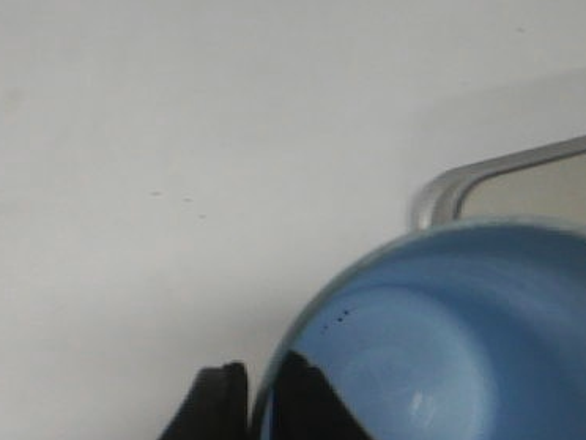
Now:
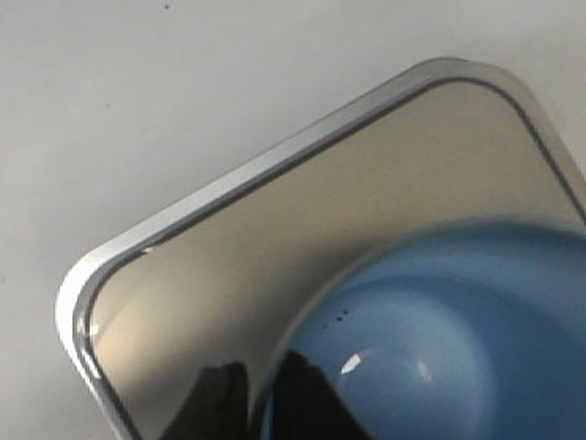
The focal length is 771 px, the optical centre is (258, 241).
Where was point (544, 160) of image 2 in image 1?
out of view
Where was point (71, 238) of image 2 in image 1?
[417, 164]
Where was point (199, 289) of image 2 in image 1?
[534, 205]
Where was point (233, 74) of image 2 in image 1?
[549, 84]
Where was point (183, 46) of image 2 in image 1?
[519, 56]
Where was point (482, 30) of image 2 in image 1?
out of view
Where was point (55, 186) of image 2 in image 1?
[414, 127]
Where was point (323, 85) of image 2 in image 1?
out of view
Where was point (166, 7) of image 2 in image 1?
[512, 27]
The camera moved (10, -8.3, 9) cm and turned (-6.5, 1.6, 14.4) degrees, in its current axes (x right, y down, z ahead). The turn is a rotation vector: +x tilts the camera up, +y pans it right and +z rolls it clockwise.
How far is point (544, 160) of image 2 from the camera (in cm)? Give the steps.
Same point in image 1: out of view, so can't triangulate
Depth ≈ 20.9 cm
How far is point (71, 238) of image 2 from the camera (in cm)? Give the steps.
Same point in image 1: (417, 164)
Lens distortion: small
Corrected for the turn = (417, 164) rotated by (6.5, -1.6, -14.4) degrees = (362, 40)
Disparity in x = 362 − 71 = 291 px
Pixels from centre = 362 − 258 = 104 px
Depth = (focal length × move right − pixels from centre × move ahead) / disparity = (771 × 10 − 104 × 9) / 291 = (7710 − 936) / 291 = 6774 / 291 = 23.3 cm
